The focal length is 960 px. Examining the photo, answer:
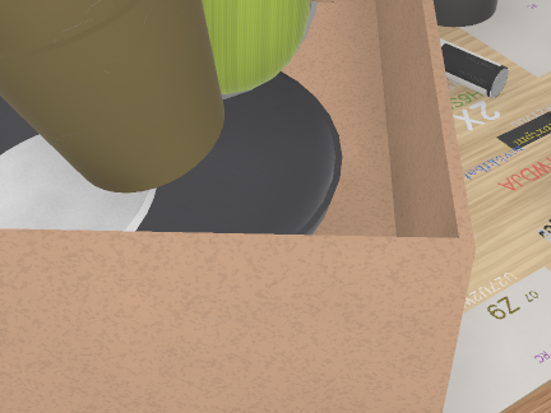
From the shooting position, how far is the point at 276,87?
465 mm

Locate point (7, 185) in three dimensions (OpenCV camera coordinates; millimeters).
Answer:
(-106, -8, 381)

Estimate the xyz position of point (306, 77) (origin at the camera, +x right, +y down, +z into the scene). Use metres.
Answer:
(0.017, -0.072, 0.541)

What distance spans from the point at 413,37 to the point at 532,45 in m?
0.197

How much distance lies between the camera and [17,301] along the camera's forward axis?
0.292m

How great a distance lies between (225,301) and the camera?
0.289m

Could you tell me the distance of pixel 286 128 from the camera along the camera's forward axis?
1.514ft

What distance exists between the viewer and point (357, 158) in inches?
19.17

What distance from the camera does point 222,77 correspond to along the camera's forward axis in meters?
0.392

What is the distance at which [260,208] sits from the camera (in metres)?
0.448

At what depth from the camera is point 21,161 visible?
0.390m

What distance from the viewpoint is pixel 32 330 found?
0.300 meters

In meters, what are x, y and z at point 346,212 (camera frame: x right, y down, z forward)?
(0.034, 0.003, 0.457)
